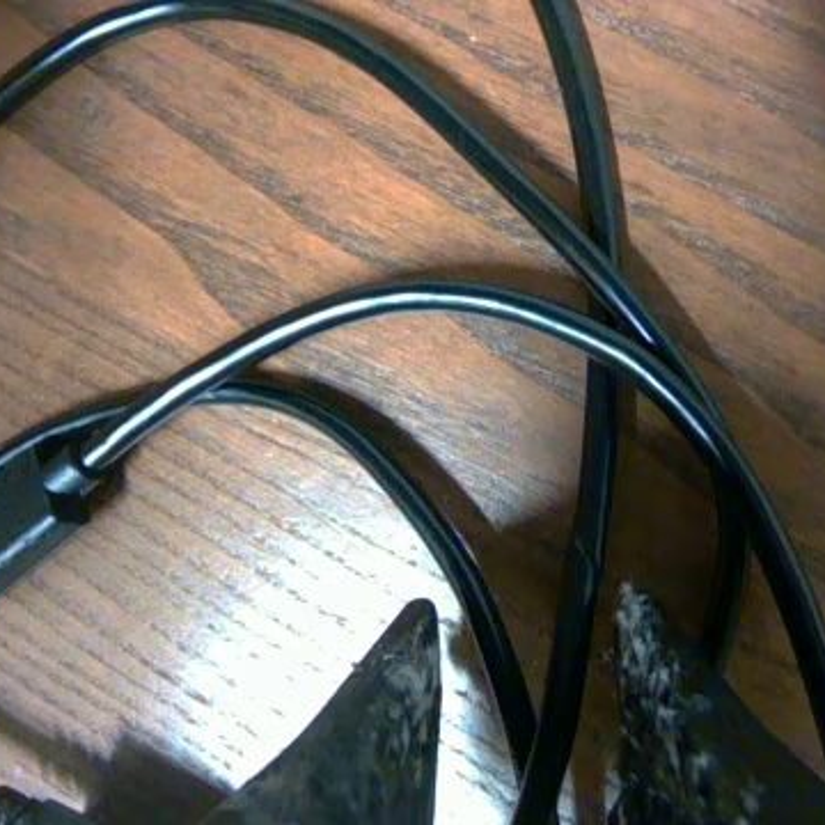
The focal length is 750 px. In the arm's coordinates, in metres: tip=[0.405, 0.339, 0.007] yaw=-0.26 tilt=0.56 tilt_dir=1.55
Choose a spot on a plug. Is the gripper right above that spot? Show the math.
Plug: pixel (12, 519)
Where the gripper would land: (519, 670)
Offset right in the image ≈ -0.077 m
Offset up in the image ≈ 0.020 m
Image right, in the arm's axes = (cos(yaw), sin(yaw)) = (cos(-0.26), sin(-0.26)) = (0.966, -0.257)
Image up, in the arm's axes = (-sin(yaw), cos(yaw)) = (0.257, 0.966)
Move = offset right × image right + offset up × image up = -0.077 × (0.966, -0.257) + 0.020 × (0.257, 0.966) = (-0.069, 0.039) m
Goal = tip + move = (0.405, 0.339) + (-0.069, 0.039) = (0.336, 0.378) m
Distance to move = √((-0.069)² + 0.039²) = 0.079 m
Lined up (within 0.02 m)? 0.079 ≥ 0.02, so no
